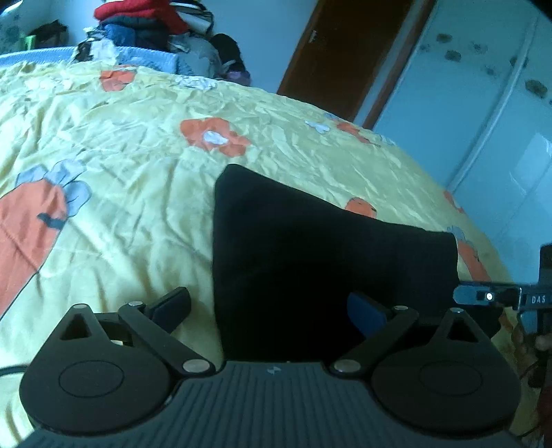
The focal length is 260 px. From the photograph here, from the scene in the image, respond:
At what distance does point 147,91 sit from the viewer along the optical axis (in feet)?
1.203

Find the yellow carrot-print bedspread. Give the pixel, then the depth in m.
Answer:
[120, 155], 0.213 m

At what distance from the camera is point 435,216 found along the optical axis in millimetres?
397

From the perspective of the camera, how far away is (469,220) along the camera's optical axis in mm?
475

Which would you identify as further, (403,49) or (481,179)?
(403,49)

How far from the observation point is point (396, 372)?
54mm

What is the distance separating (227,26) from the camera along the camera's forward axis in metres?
1.639

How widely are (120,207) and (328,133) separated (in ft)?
1.420

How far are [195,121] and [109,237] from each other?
0.234 metres

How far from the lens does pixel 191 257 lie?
0.541ft

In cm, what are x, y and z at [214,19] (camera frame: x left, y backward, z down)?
(51.2, -157.1, -178.4)

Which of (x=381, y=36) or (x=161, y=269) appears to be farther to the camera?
(x=381, y=36)

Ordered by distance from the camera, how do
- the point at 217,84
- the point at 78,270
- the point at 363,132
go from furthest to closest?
the point at 363,132, the point at 217,84, the point at 78,270

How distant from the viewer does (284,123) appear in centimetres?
43.7

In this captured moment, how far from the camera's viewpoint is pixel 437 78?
0.922 m

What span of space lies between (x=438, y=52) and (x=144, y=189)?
58.43 inches

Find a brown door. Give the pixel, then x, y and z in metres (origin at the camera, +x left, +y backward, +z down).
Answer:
(345, 45), at (-0.630, -1.807, -1.674)

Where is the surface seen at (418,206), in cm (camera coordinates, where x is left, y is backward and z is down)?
(-24.9, -39.6, -4.2)

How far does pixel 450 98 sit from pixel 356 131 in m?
0.726
